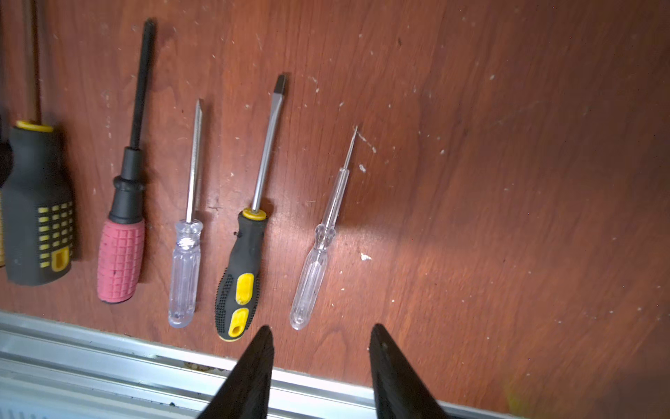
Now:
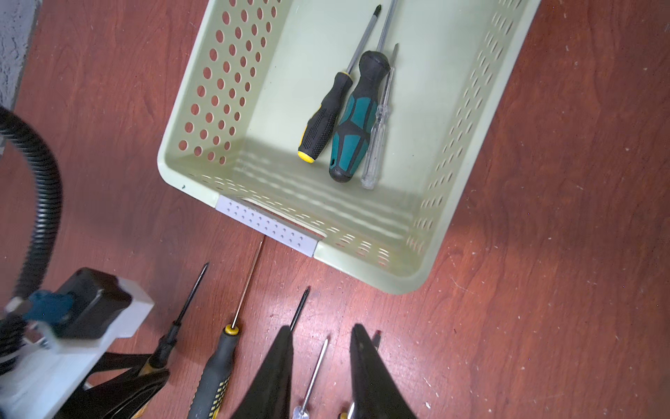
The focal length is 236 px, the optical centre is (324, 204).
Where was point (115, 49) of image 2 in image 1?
out of view
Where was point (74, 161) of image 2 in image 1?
out of view
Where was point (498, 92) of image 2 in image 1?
out of view
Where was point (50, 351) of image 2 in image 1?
out of view
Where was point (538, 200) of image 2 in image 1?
out of view
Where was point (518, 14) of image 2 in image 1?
out of view
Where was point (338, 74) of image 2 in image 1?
out of view
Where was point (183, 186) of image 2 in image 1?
out of view
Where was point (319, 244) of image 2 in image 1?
out of view
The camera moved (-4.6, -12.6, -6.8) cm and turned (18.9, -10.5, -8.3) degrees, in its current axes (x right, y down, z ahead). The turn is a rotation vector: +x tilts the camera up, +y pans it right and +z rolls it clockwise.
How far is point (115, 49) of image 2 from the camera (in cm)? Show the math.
Match in image 1: out of view, so can't triangulate
Depth ≈ 31.5 cm
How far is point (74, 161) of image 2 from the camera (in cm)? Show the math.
Match in image 1: out of view, so can't triangulate
Depth ≈ 32.0 cm
